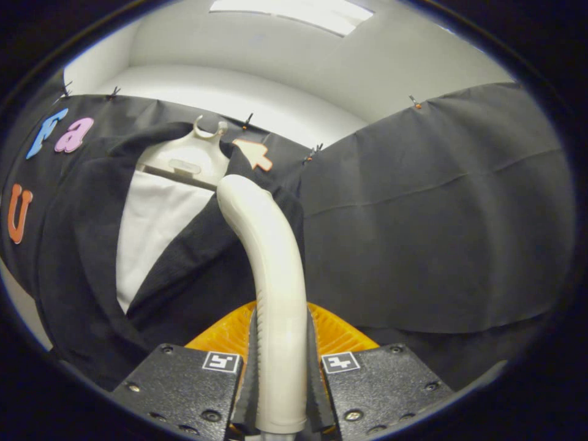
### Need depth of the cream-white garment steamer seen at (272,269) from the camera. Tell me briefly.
The distance between the lens and the cream-white garment steamer seen at (272,269) is 11.2 cm.

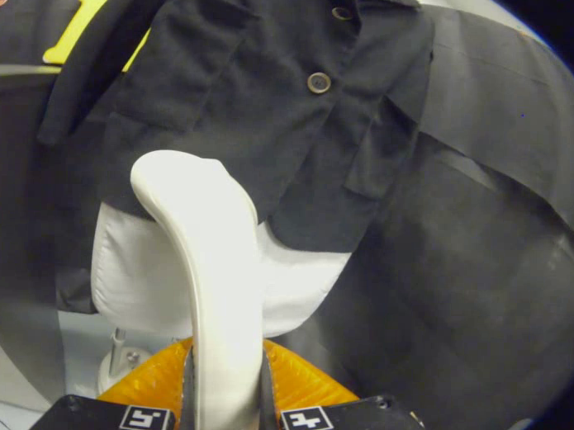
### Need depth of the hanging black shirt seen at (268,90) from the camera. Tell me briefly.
The distance between the lens and the hanging black shirt seen at (268,90) is 20.2 cm.

